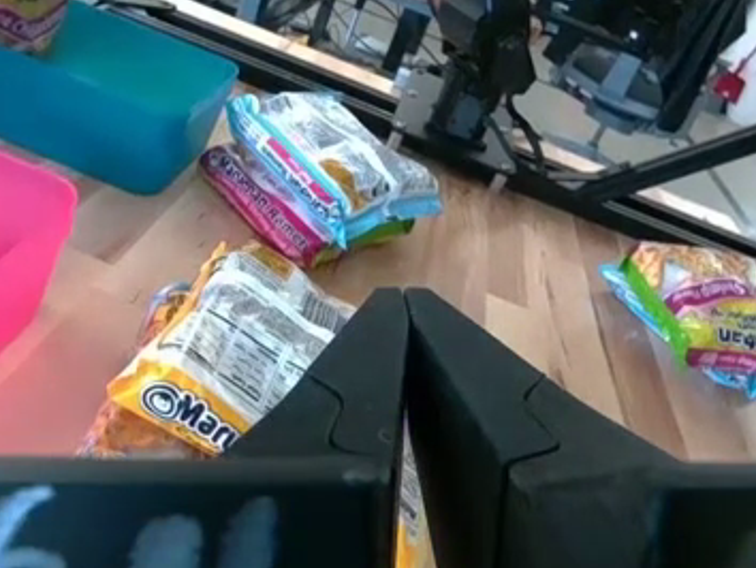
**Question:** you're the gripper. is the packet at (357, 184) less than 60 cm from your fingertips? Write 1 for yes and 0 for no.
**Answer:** 1

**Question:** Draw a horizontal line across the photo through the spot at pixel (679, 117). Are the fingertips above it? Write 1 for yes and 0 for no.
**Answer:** 0

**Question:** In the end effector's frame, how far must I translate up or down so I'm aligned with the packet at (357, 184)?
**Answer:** down 8.3 cm

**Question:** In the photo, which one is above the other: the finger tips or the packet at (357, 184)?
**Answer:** the packet at (357, 184)

